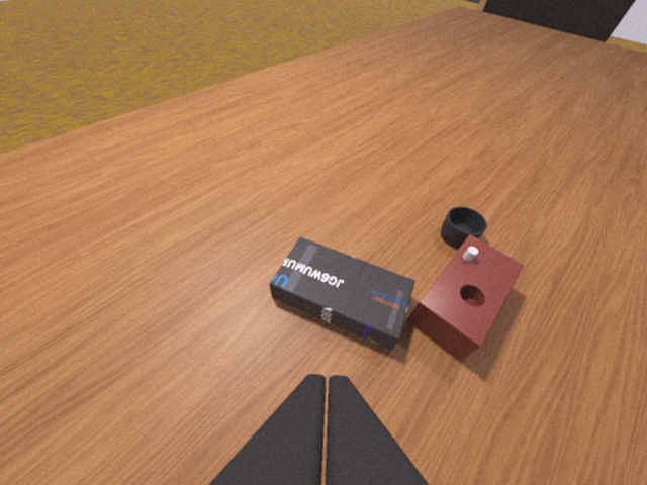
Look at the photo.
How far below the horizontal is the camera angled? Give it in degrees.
52

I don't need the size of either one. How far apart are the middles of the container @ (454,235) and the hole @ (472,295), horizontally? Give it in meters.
0.087

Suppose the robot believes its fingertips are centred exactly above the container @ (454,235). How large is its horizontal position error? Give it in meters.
0.209

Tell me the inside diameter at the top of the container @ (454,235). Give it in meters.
0.033

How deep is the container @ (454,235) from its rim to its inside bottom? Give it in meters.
0.018

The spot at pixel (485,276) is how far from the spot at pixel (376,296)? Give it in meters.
0.085

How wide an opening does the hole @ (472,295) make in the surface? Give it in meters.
0.018

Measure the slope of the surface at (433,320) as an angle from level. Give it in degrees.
90

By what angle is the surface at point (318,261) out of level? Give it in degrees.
0

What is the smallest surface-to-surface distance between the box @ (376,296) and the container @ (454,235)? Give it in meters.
0.072

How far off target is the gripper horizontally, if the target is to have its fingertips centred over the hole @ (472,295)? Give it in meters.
0.133

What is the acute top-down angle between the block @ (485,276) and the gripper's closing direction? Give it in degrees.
51

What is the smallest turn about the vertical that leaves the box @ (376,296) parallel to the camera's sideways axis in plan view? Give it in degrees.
24

